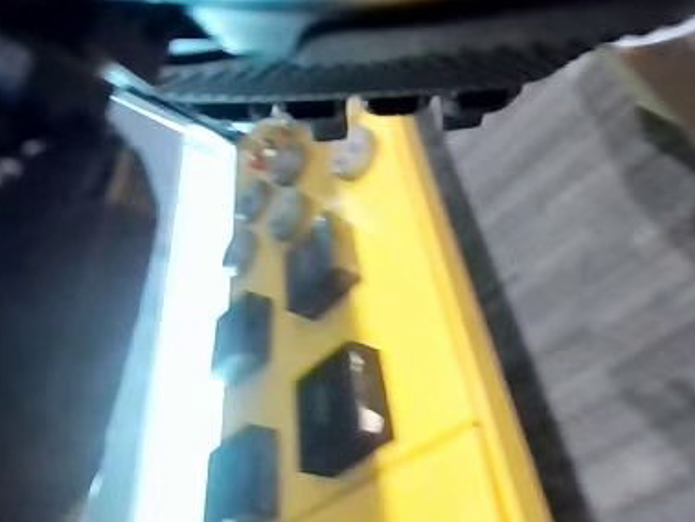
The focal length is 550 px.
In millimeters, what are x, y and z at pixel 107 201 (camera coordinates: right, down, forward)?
(-27, -6, 59)

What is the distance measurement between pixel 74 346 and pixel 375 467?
0.563m

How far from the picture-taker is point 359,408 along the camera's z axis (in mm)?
612

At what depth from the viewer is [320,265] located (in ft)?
2.477

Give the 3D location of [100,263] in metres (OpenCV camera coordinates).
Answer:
(-0.028, 0.000, 0.060)

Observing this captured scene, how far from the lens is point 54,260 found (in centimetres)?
5.4

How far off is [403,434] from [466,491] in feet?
0.269

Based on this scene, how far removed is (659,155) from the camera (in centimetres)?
74.9

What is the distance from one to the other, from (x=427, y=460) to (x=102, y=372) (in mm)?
523

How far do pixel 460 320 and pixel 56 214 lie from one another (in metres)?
0.575

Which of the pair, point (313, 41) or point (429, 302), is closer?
point (313, 41)

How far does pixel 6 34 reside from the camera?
0.049 meters

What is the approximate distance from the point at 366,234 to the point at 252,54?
2.141 ft

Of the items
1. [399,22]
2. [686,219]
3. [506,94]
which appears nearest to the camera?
[399,22]

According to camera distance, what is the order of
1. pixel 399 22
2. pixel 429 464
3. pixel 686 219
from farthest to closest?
pixel 686 219 > pixel 429 464 > pixel 399 22

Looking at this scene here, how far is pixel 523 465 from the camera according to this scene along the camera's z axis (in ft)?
1.875

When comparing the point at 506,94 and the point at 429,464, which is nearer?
the point at 506,94

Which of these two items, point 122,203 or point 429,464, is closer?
point 122,203

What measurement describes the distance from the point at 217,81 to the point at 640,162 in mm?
800

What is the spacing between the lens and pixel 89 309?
6.1 cm

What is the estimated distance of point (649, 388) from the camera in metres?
0.671

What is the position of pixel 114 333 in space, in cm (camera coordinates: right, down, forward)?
(-2.9, 0.9, 6.7)

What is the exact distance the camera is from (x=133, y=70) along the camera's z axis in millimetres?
59
